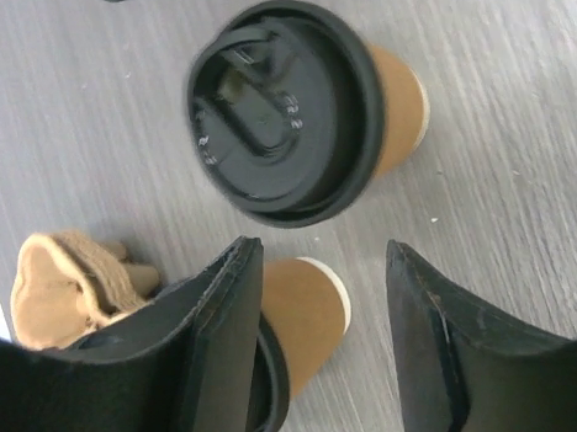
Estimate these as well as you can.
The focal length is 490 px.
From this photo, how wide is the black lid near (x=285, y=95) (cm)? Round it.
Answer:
8 cm
